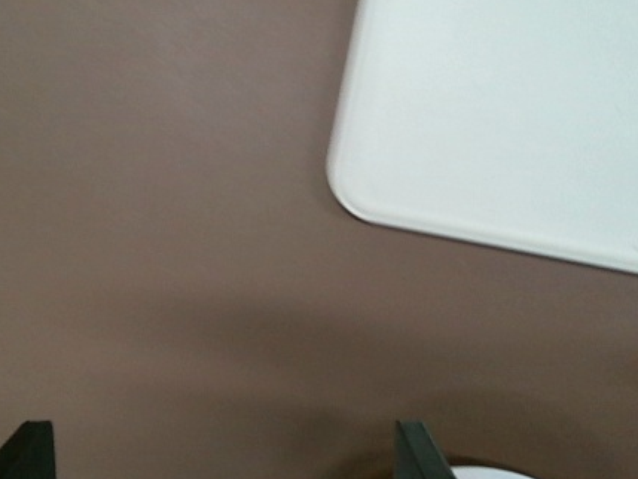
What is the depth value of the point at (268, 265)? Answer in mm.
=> 385
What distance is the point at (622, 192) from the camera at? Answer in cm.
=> 39.5
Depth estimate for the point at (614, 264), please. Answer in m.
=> 0.402
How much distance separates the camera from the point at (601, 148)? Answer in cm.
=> 39.2
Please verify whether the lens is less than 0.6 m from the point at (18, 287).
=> yes
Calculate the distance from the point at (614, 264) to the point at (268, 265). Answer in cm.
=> 23.0
